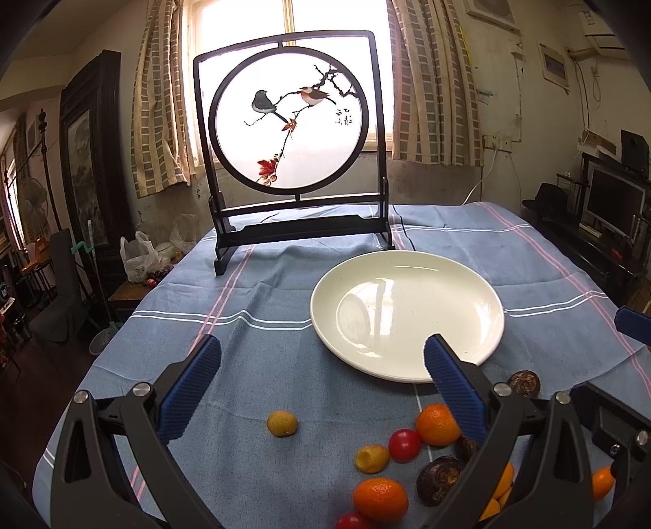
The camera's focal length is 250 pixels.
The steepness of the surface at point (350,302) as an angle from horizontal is 5°.
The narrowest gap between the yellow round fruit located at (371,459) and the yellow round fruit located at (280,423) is 0.06 metres.
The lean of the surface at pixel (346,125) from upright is 2°.
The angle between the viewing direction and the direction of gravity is 60°.
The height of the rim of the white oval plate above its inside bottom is 0.03 metres.
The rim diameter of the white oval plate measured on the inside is 0.24 metres.
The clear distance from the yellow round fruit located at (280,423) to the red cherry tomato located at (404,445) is 0.08 metres.
